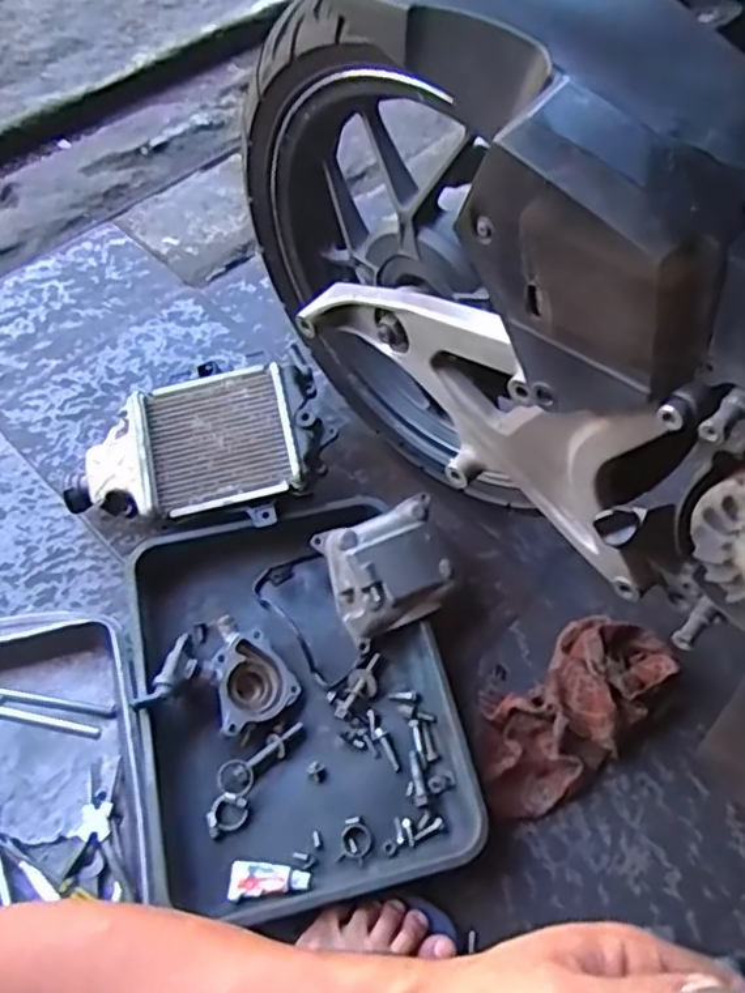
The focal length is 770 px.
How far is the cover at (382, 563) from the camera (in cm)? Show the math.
Endpoints: (333, 597), (446, 552)
Physical size ≈ 12.1 cm
Size in the image = √((446 - 333)² + (597 - 552)²) = 122 px
Distance = focal length · physical size / size in the image = 770 · 12.1 / 122 = 76.4 cm
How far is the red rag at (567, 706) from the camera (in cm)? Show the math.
Endpoints: (486, 798), (669, 647)
Physical size ≈ 22.2 cm
Size in the image = √((669 - 486)² + (798 - 647)²) = 237 px
Distance = focal length · physical size / size in the image = 770 · 22.2 / 237 = 72.1 cm
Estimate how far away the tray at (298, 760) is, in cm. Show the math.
Endpoints: (246, 521), (323, 906)
Physical size ≈ 36.8 cm
Size in the image = √((323 - 246)² + (906 - 521)²) = 393 px
Distance = focal length · physical size / size in the image = 770 · 36.8 / 393 = 72.1 cm
